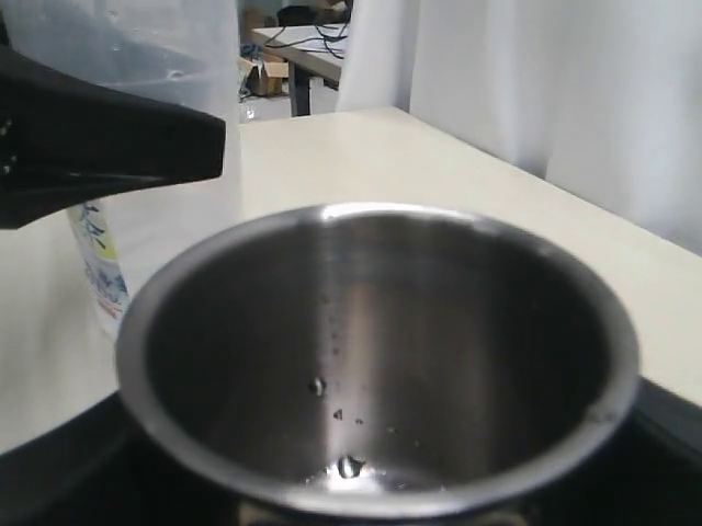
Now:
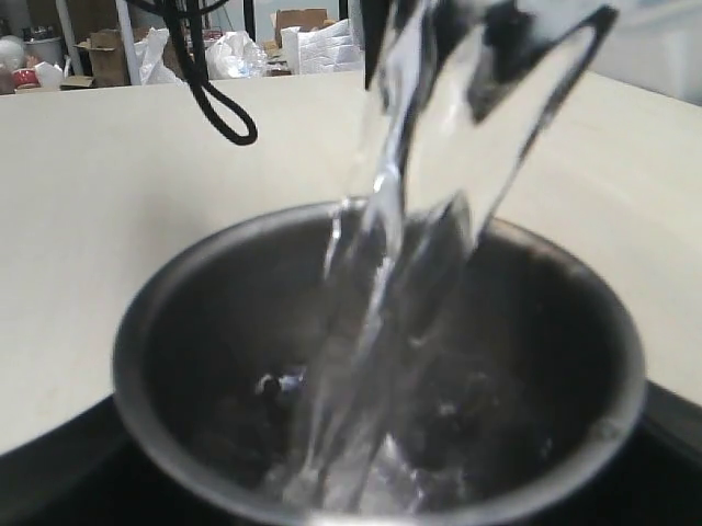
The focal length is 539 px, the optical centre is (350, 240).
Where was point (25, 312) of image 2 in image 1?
out of view
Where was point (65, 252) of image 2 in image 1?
out of view
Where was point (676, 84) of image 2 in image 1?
[509, 148]
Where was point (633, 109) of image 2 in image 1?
[471, 180]
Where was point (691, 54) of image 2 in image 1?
[521, 122]
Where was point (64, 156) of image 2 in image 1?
out of view
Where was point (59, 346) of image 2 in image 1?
out of view
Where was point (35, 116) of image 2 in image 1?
out of view
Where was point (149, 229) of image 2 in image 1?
out of view
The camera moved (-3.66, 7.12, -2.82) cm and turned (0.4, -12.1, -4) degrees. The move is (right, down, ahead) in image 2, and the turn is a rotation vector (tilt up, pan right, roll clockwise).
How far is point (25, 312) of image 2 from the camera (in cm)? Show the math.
Same point in image 1: out of view, so can't triangulate
Estimated depth ≈ 21.2 cm
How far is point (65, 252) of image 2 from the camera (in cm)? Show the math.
Same point in image 1: out of view, so can't triangulate
Estimated depth ≈ 25.1 cm
